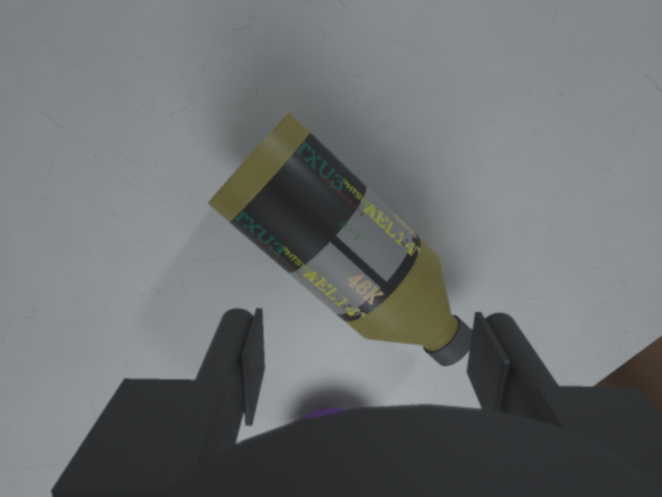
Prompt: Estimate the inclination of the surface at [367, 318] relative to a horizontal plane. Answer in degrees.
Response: about 24°

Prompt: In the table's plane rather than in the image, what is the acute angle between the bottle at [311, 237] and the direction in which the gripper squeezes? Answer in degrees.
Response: about 43°

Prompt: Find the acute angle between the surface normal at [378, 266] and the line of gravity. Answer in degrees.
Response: about 22°

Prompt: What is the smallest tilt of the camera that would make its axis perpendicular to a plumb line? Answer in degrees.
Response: about 68°

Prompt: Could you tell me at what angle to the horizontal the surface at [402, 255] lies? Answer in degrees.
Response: about 47°

